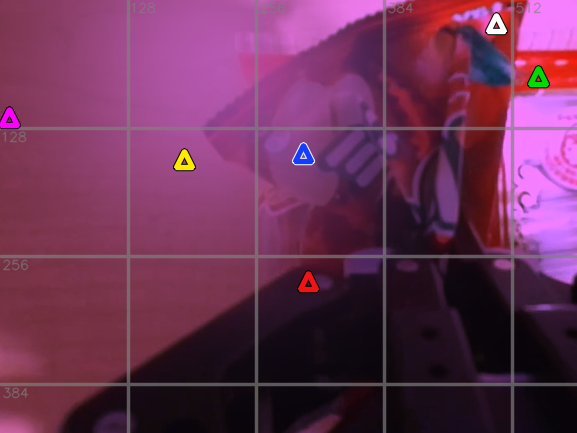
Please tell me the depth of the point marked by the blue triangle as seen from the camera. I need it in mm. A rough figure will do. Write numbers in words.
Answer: One hundred fifty-six millimetres
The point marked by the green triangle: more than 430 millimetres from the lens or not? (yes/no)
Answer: No
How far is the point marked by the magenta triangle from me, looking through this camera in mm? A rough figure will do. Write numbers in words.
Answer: Two hundred forty-four millimetres
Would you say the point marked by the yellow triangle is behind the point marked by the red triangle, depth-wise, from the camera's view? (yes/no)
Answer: Yes
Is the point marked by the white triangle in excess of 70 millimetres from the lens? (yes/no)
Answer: Yes
